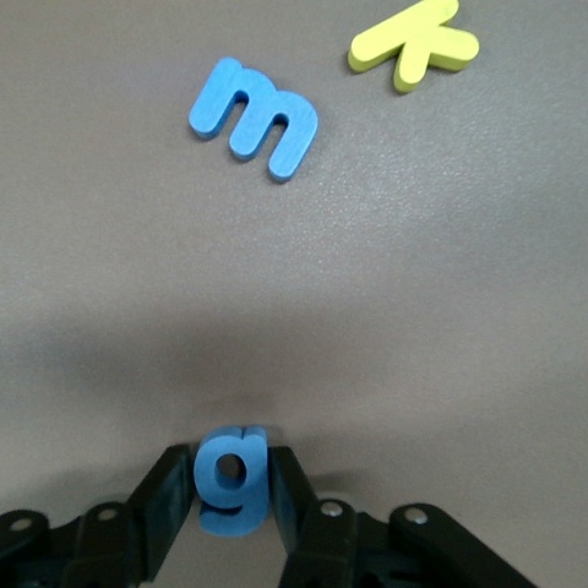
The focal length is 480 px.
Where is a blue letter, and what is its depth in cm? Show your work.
Position in the image: (232, 85)
Edges: (203, 89), (307, 149)
Apparent span = √((307 − 203)² + (149 − 89)²) = 120 px
Actual span ≈ 3.6 cm
Distance = focal length × actual span ÷ apparent span = 480 × 3.6 ÷ 120 = 14.4 cm
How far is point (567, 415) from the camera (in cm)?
14.9
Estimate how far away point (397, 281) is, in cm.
14.8
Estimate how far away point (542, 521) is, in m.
0.15
